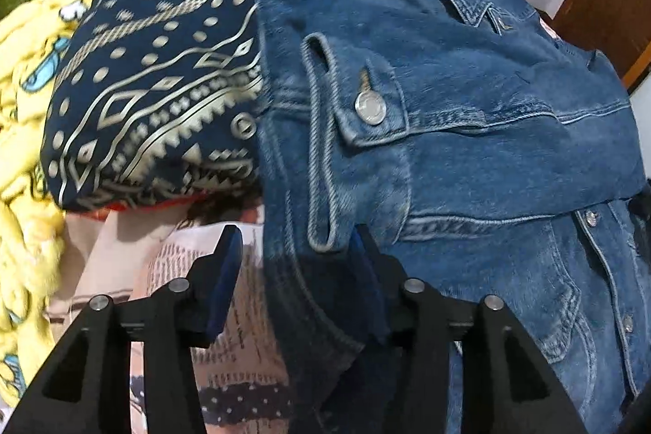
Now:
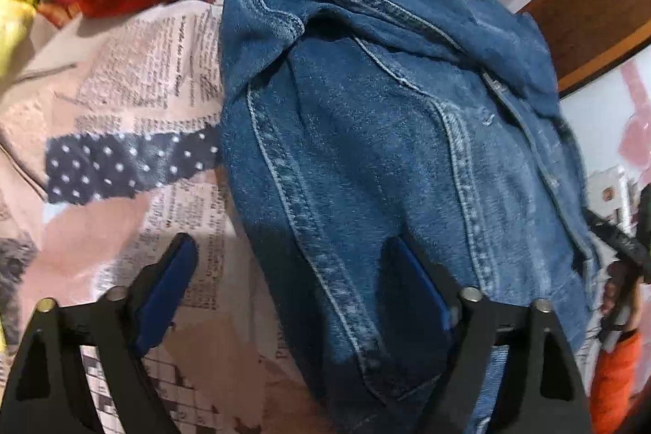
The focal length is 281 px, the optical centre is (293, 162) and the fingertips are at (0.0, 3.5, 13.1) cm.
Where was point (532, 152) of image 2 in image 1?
[612, 305]
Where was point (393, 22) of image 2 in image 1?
[477, 238]
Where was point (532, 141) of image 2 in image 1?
[615, 287]
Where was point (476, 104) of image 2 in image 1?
[563, 288]
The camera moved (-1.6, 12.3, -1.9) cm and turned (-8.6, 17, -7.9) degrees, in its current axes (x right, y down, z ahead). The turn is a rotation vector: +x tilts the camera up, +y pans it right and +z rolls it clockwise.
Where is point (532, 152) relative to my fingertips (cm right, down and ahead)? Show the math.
Match in image 1: (612, 305)
Lens distortion: too large to triangulate
Estimated depth ≈ 17.2 cm
Right of the camera ≈ 20.1 cm
Down from the camera ≈ -0.9 cm
Offset = (right, down, depth) - fingertips = (20.1, -0.9, 17.2) - (0.0, 3.5, 13.1) = (20.1, -4.4, 4.1) cm
Between the fingers? no
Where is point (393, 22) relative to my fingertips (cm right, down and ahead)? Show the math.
Match in image 1: (477, 238)
Lens distortion: too large to triangulate
Estimated depth ≈ 15.9 cm
Right of the camera ≈ 6.5 cm
Down from the camera ≈ -9.2 cm
Offset = (right, down, depth) - fingertips = (6.5, -9.2, 15.9) - (0.0, 3.5, 13.1) = (6.5, -12.7, 2.8) cm
Between the fingers? no
